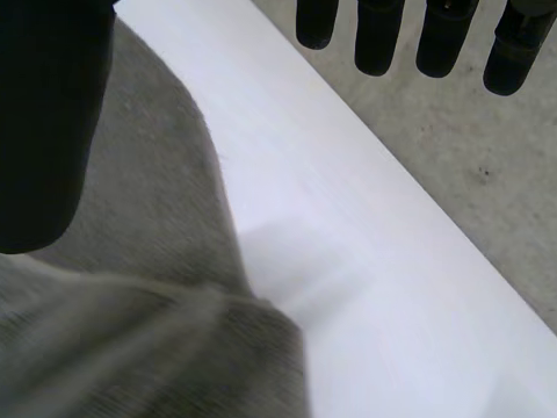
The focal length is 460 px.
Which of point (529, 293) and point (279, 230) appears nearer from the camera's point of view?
point (279, 230)

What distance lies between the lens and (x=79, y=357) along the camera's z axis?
211 mm

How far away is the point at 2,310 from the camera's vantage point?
0.210 metres

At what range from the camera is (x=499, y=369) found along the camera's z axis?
43.0cm

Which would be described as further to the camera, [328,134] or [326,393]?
[328,134]

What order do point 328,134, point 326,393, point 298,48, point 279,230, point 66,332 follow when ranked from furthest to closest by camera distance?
point 298,48
point 328,134
point 279,230
point 326,393
point 66,332

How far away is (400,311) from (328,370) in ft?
0.394

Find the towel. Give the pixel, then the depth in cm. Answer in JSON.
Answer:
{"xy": [72, 381], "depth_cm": 20.2}

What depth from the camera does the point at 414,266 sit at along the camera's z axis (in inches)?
18.42

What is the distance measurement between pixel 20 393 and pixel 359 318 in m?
0.240

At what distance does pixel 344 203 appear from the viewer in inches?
18.42

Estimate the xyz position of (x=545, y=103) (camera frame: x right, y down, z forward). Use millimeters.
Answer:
(321, -126, 533)

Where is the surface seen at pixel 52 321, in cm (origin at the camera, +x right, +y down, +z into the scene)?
(-10.5, 5.2, 21.7)

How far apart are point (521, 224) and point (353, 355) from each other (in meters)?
0.369

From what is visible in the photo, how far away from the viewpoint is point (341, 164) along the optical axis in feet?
1.732

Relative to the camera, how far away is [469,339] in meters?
0.435

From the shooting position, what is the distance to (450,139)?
60.8 cm

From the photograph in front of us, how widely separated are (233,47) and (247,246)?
329mm
